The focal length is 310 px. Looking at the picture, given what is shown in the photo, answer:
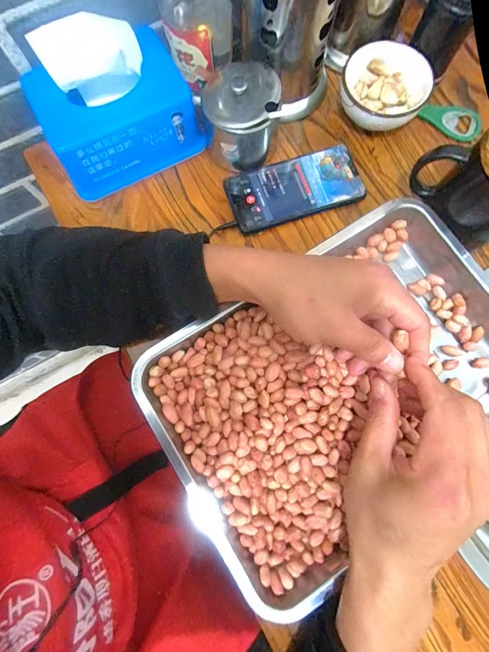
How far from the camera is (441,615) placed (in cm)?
28.6

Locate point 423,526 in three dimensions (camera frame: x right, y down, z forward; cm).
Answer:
(10.3, 11.6, 18.0)

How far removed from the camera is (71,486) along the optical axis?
0.417 m

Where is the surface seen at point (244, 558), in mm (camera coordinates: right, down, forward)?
(0, 205, 276)

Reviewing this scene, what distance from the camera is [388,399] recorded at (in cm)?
22.9

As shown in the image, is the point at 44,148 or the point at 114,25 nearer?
the point at 114,25

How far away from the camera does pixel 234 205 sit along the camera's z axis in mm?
356

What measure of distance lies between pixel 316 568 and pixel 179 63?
20.29 inches

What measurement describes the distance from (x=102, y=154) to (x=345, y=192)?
263mm

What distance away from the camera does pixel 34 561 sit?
30.2 cm

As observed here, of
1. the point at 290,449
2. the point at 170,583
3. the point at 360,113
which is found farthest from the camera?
the point at 170,583

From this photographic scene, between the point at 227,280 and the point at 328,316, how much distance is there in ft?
0.264

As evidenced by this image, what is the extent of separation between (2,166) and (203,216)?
266 mm

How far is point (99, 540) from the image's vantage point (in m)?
0.413

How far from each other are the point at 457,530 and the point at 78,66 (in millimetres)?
466

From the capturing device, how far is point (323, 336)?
0.224 m

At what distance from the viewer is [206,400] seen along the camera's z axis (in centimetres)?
29.3

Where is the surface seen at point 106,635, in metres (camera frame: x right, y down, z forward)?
(-0.163, 0.365, 0.370)

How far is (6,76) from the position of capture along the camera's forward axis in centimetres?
31.3

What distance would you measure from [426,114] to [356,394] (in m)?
0.360

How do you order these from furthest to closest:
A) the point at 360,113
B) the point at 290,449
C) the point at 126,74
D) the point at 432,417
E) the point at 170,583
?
the point at 170,583 > the point at 360,113 > the point at 126,74 > the point at 290,449 > the point at 432,417

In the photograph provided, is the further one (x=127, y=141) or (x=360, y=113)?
(x=360, y=113)
